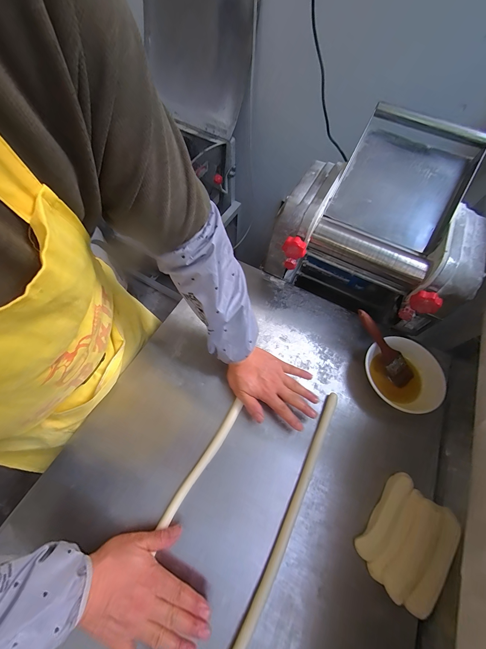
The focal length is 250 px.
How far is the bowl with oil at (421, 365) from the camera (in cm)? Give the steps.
Edges: (366, 375), (445, 375)
True span parallel to the image plane ≈ 15.9 cm
Span in the image = 445 - 366 = 79 px
Distance from the camera = focal length · true span / span in the image = 250 · 15.9 / 79 = 50.3 cm
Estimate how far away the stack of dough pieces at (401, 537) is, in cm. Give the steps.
Edges: (446, 507), (394, 603)
True span parallel to the image plane ≈ 16.5 cm
Span in the image = √((446 - 394)² + (603 - 507)²) = 109 px
Distance from the camera = focal length · true span / span in the image = 250 · 16.5 / 109 = 37.8 cm
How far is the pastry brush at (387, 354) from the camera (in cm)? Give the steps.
Edges: (360, 310), (406, 385)
True span parallel to the image plane ≈ 17.8 cm
Span in the image = √((406 - 360)² + (385 - 310)²) = 88 px
Distance from the camera = focal length · true span / span in the image = 250 · 17.8 / 88 = 50.6 cm
